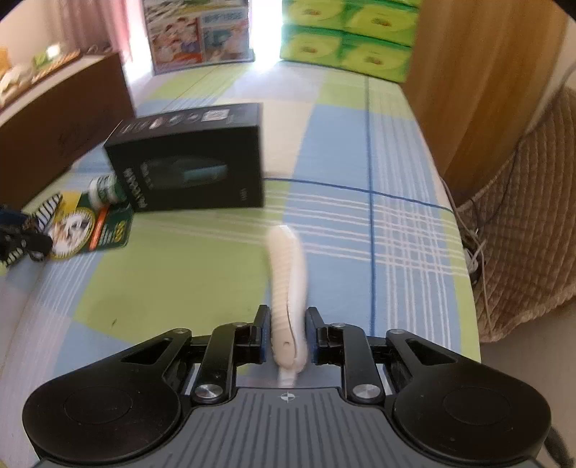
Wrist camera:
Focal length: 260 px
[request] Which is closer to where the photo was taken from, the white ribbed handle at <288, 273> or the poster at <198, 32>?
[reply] white ribbed handle
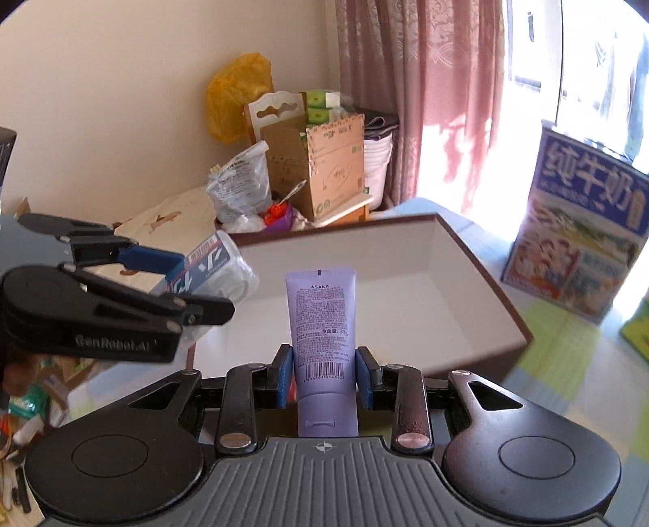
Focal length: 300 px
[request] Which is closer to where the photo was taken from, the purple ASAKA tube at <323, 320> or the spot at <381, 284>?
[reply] purple ASAKA tube at <323, 320>
